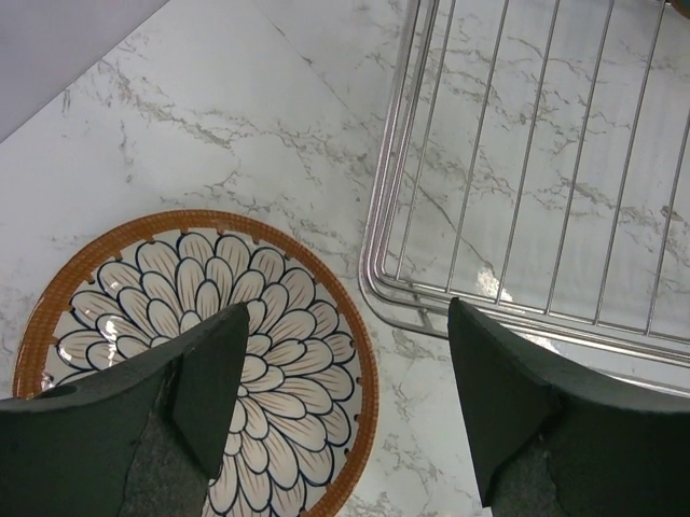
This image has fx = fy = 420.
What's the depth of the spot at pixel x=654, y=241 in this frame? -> 26.8 centimeters
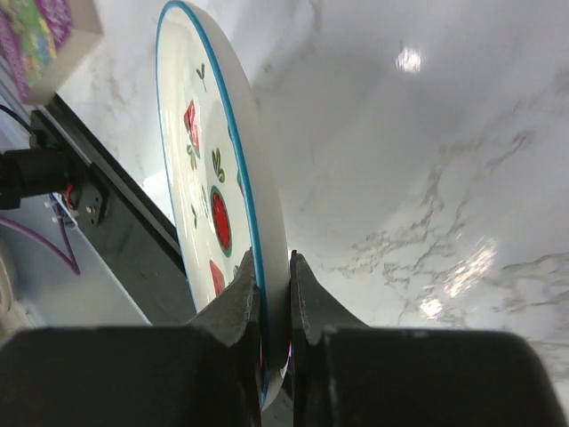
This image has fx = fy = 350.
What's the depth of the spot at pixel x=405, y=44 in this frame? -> 20.1 centimeters
